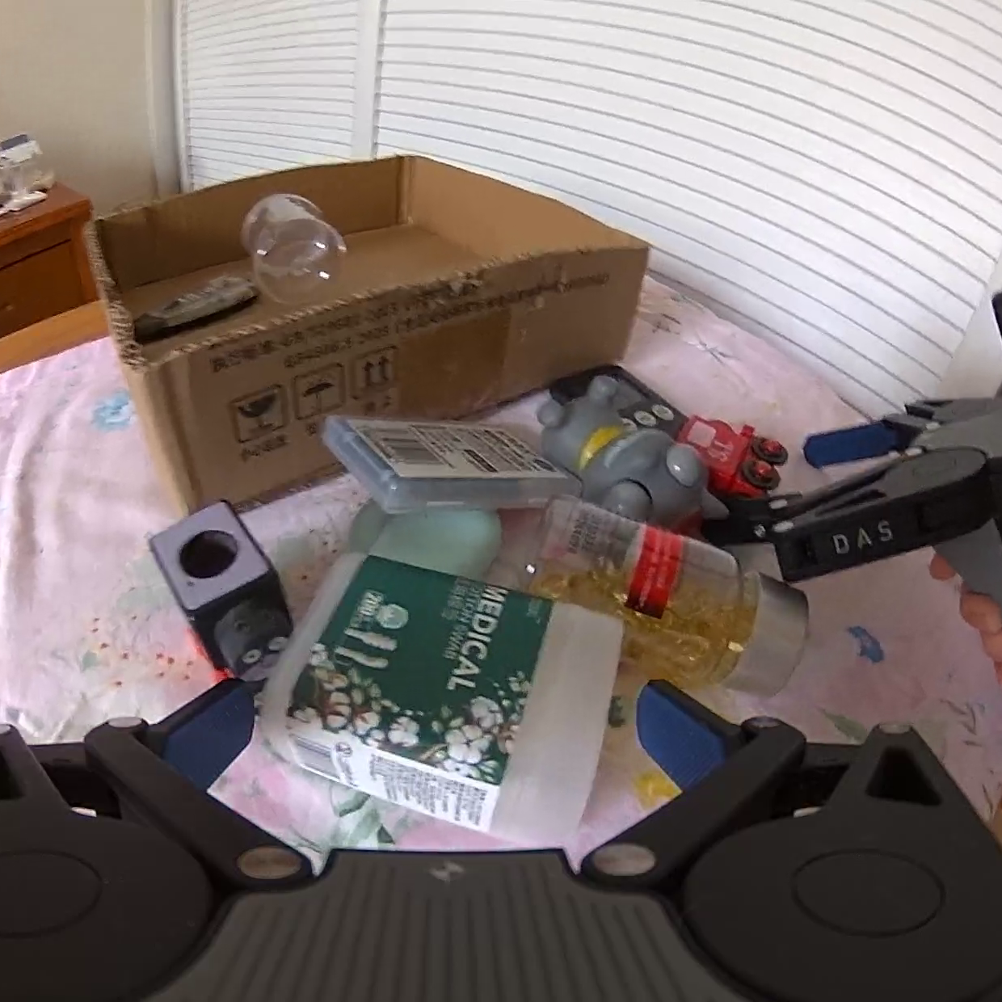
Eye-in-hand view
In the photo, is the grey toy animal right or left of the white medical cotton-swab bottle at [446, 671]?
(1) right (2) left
1
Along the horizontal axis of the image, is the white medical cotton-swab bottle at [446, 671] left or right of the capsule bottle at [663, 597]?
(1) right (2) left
2
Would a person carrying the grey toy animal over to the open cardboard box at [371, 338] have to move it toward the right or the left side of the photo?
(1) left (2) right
1
